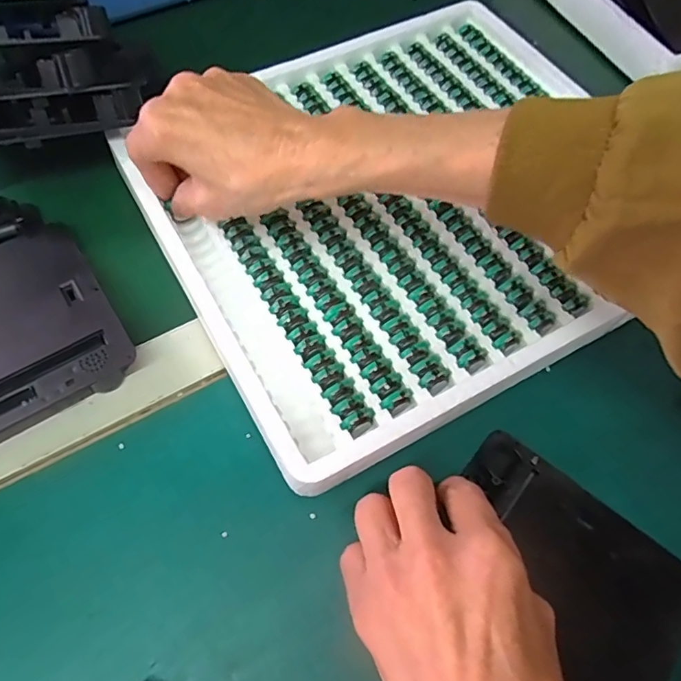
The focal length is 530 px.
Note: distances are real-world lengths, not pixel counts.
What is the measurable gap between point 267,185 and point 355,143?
4.5 cm

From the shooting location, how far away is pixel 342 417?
0.914 ft

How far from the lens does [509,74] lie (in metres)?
0.42

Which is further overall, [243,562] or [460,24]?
[460,24]

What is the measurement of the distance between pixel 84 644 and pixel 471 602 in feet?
0.62

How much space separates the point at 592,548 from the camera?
0.29 meters

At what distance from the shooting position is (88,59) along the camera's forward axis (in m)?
0.33

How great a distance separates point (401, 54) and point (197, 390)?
309mm

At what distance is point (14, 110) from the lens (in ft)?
1.09

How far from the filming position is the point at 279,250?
1.076 feet

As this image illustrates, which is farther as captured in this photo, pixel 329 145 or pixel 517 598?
pixel 329 145

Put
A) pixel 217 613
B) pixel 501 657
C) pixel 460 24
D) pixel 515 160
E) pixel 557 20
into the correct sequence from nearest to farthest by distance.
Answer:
pixel 501 657, pixel 515 160, pixel 217 613, pixel 460 24, pixel 557 20

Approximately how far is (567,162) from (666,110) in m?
0.04

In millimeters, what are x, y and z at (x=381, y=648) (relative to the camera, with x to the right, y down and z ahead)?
(16, 125, 213)

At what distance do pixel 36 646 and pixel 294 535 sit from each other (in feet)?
0.45

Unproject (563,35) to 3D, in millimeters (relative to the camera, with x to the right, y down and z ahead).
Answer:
(206, -283, 516)

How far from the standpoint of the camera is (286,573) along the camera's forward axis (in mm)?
273

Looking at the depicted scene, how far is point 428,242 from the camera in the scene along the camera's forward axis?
0.34 metres

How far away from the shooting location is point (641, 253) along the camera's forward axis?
0.738ft

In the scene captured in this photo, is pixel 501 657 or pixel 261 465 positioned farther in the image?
pixel 261 465

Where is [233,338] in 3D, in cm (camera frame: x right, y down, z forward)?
(-5.9, -0.1, 28.7)

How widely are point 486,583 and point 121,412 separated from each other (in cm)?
21.4

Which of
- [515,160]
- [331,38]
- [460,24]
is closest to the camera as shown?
[515,160]
